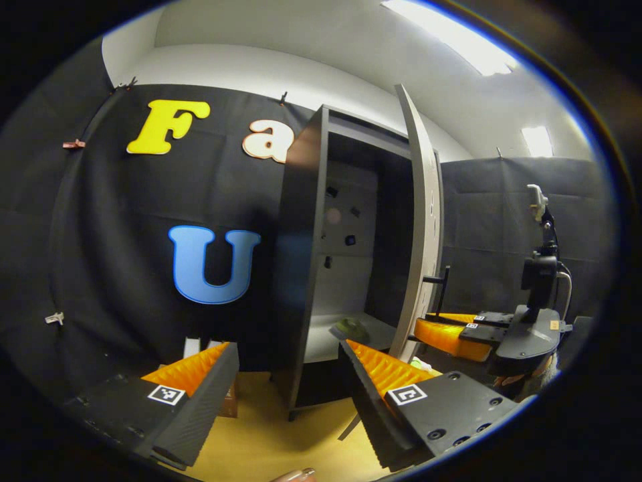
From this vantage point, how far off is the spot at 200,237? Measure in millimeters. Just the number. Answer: 652
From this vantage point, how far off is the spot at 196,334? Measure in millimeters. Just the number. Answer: 626
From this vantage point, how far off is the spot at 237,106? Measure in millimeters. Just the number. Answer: 706
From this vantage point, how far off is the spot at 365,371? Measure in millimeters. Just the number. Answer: 100
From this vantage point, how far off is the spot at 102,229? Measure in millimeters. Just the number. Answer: 438
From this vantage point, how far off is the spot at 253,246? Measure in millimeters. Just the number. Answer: 755
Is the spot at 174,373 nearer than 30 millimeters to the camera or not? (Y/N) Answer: N
